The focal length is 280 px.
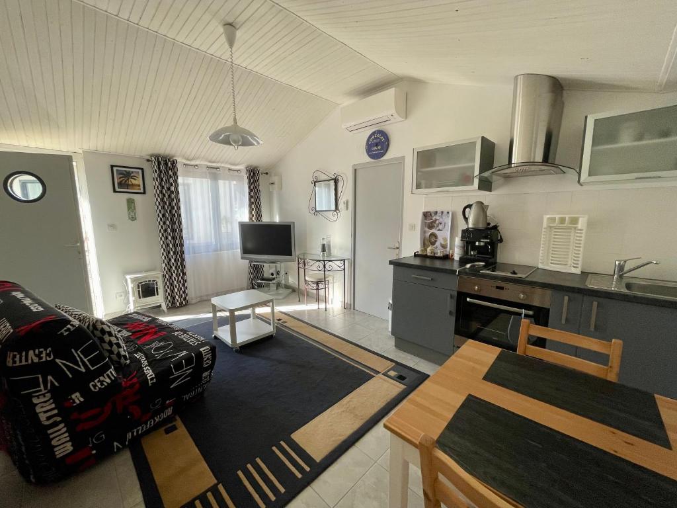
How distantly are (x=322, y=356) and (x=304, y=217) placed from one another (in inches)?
96.0

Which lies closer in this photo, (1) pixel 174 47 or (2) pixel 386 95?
(1) pixel 174 47

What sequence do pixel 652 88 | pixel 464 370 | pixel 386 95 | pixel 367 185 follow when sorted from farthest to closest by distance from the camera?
pixel 367 185
pixel 386 95
pixel 652 88
pixel 464 370

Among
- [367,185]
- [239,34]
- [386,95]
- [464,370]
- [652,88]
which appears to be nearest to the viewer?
[464,370]

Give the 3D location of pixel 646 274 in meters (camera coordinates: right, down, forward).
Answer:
(2.10, 0.14, 1.89)

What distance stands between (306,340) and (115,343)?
167cm

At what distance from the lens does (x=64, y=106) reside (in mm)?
2613

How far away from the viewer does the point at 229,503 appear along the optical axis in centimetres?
131

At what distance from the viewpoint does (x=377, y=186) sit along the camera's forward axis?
3381 mm

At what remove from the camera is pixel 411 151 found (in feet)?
9.91

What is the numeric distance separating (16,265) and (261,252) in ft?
8.37

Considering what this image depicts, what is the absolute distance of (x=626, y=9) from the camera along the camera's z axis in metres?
1.14

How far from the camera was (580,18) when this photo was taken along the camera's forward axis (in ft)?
4.13

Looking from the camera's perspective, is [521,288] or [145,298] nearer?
[521,288]

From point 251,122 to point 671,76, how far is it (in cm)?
366

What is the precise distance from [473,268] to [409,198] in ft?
3.87

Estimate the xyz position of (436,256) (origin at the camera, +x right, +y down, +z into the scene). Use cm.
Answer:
(96, 3, 273)

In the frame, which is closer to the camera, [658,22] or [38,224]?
[658,22]

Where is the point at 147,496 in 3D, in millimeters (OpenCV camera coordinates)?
(-924, 1169, 1342)

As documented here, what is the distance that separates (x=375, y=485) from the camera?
1414 mm

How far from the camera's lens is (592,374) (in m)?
1.05

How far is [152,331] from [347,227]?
2.46 metres

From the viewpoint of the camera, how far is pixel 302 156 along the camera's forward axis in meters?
4.31
